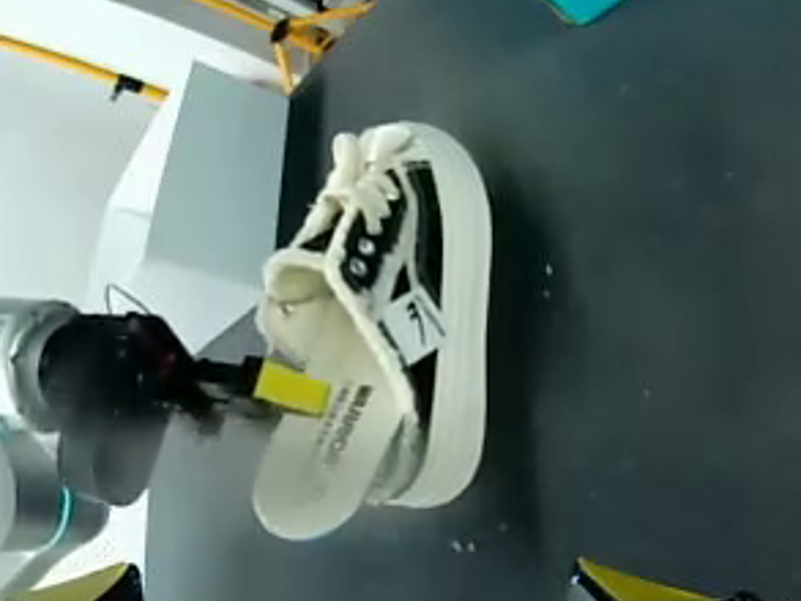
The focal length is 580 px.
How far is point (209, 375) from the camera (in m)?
0.327
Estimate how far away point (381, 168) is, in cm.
35.0
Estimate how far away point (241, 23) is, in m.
2.129
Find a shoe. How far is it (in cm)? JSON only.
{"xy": [375, 296], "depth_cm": 30.9}
